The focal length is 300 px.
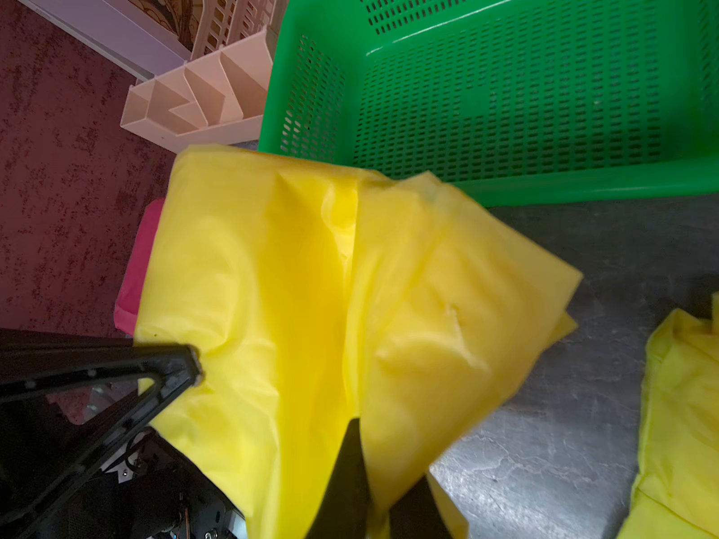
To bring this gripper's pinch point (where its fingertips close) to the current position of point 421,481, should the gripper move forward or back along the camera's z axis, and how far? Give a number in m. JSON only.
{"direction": "back", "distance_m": 0.029}

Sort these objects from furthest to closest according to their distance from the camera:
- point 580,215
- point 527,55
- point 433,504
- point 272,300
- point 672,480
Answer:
point 527,55
point 580,215
point 672,480
point 272,300
point 433,504

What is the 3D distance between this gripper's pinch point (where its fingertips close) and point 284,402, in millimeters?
53

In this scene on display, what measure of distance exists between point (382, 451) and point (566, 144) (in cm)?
27.9

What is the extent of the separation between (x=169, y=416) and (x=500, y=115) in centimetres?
32.9

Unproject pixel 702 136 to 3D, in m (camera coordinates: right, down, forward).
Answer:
(0.238, -0.086, 0.195)

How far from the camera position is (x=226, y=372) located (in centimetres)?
13.8

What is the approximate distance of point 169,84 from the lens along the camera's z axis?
48.9 centimetres

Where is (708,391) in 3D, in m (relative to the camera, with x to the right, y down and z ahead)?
(0.207, 0.067, 0.167)

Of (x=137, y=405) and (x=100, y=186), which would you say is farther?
(x=100, y=186)

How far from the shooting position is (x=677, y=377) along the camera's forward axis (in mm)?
177

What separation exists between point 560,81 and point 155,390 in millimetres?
358

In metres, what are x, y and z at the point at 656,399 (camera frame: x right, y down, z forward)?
(0.192, 0.078, 0.185)

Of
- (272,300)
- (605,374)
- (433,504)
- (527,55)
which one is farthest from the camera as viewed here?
(527,55)

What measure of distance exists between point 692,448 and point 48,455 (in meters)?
0.326

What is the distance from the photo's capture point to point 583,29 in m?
0.254

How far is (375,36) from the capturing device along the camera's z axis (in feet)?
1.197

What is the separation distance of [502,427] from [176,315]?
0.243 meters

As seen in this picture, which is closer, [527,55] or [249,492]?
[249,492]

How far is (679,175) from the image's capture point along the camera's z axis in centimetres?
13.7

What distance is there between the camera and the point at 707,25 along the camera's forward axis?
193 millimetres

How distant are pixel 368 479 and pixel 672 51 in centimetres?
34.5

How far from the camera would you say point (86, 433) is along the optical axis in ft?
0.437

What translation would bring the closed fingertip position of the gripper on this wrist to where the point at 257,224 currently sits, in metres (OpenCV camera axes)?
(-0.049, -0.067, 0.036)

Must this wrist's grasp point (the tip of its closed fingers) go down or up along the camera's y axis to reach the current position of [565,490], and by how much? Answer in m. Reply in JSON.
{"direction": "down", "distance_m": 0.100}

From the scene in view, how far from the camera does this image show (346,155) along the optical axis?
37.3 cm

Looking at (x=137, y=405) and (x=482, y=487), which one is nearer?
(x=137, y=405)
